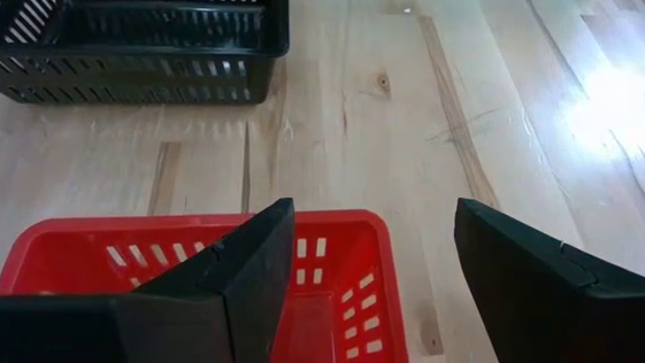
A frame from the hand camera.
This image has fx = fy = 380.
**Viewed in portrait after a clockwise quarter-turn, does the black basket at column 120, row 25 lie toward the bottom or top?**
Top

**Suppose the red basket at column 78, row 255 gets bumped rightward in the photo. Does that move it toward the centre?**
Yes

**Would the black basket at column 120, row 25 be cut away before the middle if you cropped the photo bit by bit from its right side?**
No

